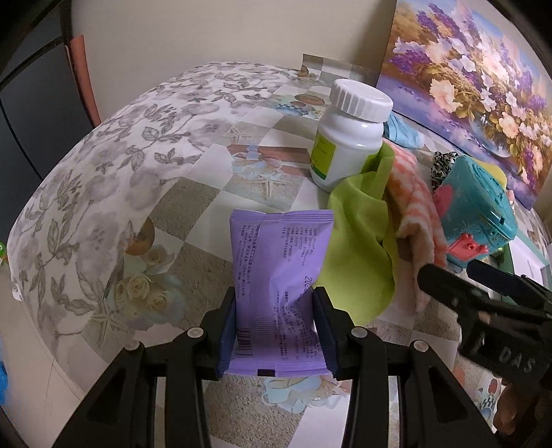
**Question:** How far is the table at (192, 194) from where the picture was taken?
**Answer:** 19.2 cm

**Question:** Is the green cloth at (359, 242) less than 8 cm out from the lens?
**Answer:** No

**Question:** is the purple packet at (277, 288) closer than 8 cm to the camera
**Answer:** No

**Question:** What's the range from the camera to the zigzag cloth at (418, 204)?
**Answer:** 14.4 cm

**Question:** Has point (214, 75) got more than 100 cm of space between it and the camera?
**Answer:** No

